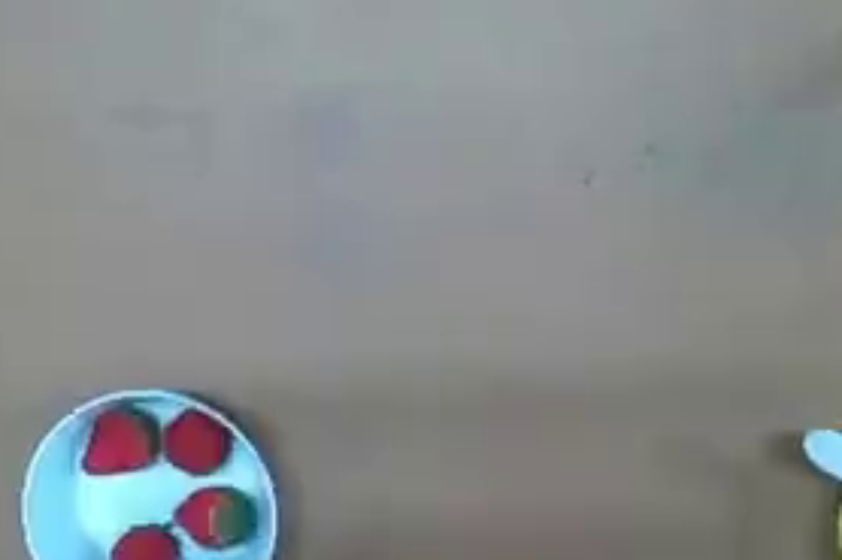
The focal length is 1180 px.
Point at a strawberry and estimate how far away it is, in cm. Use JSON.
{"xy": [216, 516], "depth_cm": 55.1}
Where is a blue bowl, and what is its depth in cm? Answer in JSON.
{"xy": [77, 516], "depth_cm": 57.5}
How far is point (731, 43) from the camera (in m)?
0.543
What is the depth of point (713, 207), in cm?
55.6
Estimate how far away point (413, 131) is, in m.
0.557
